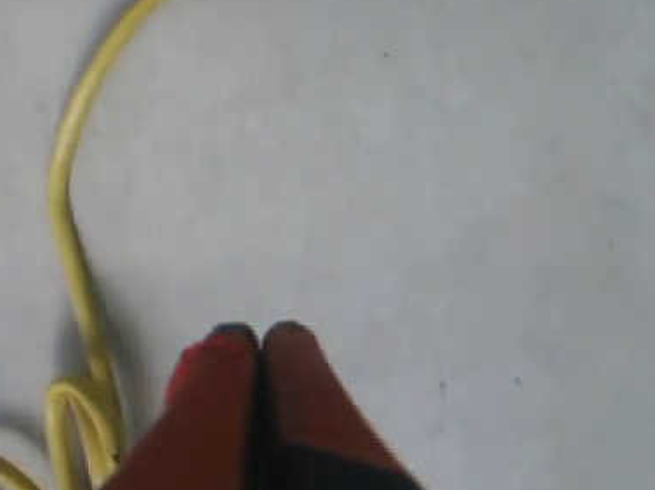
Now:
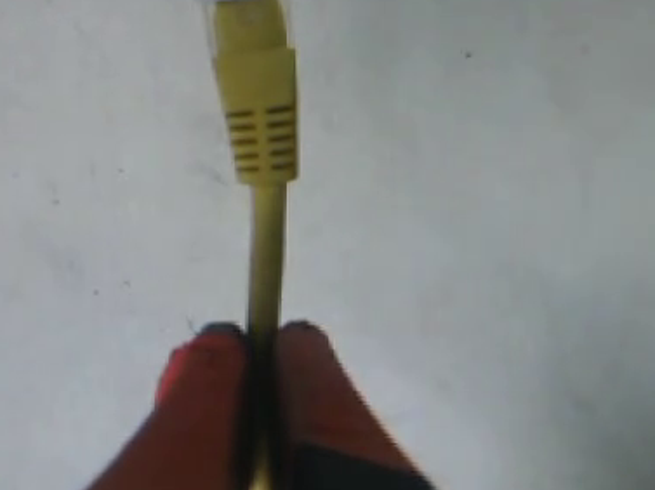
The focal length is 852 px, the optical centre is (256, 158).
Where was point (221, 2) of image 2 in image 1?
moved
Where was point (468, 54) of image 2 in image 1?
out of view
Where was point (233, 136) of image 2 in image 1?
moved
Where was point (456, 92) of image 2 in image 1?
out of view
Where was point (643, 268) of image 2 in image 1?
out of view
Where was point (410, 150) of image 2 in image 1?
out of view
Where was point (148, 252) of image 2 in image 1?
out of view
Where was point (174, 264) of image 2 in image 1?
out of view
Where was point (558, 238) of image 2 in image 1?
out of view
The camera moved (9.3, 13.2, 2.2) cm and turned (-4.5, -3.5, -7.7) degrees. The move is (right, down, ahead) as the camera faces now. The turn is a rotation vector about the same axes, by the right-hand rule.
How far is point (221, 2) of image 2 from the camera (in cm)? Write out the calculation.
In image 1: it moved, so can't triangulate
Depth: about 10.9 cm
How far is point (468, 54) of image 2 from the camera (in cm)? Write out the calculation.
In image 1: out of view, so can't triangulate
Depth: about 18.8 cm
